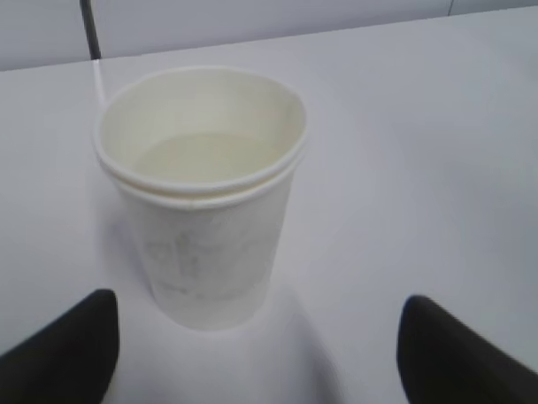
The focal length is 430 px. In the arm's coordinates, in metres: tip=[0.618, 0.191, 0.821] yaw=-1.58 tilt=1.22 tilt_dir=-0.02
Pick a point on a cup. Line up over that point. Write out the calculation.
Cup: pixel (203, 204)
Going straight down, the gripper lands at: (257, 390)
Error right in the image ≈ -0.016 m
Error up in the image ≈ 0.014 m
Image right, in the arm's axes = (cos(yaw), sin(yaw)) = (cos(-1.58), sin(-1.58)) = (-0.009, -1.000)
Image up, in the arm's axes = (-sin(yaw), cos(yaw)) = (1.000, -0.009)
Move = error right * image right + error up * image up = -0.016 * (-0.009, -1.000) + 0.014 * (1.000, -0.009) = (0.014, 0.016) m
New position = tip + move = (0.618, 0.191) + (0.014, 0.016) = (0.632, 0.207) m
Distance to move = sqrt(0.014^2 + 0.016^2) = 0.021 m
Lined up already (within 0.02 m)? 0.021 >= 0.02, so no
